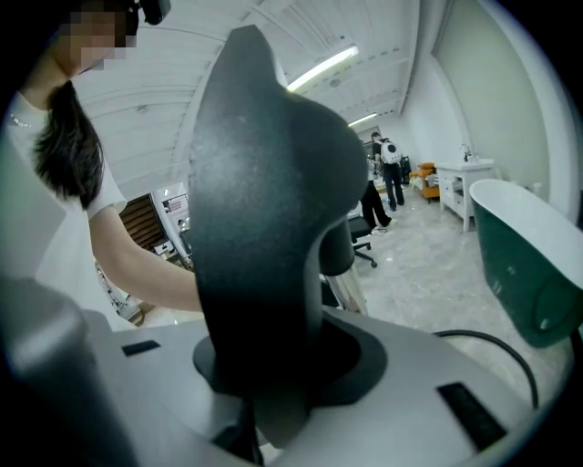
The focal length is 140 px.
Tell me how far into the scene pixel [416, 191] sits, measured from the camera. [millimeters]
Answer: 2821 mm.
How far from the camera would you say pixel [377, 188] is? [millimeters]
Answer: 2867 mm.
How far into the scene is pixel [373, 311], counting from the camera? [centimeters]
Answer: 88.1 cm.
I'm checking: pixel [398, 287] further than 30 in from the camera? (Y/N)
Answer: Y.
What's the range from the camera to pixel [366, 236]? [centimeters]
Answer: 195.5 cm.
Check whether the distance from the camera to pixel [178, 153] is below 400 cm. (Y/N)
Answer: Y.
